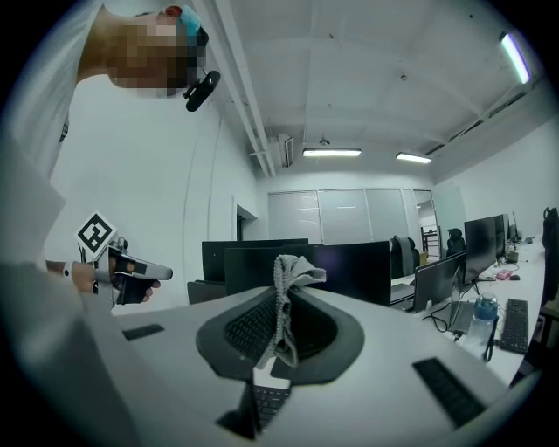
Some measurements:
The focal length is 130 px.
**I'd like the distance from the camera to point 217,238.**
52.9 inches

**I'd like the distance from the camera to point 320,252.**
14.6 inches

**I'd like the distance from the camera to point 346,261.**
13.8 inches

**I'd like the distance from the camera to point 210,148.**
48.9 inches

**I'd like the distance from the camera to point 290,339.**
3.5 inches

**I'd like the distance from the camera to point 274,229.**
116.9 inches

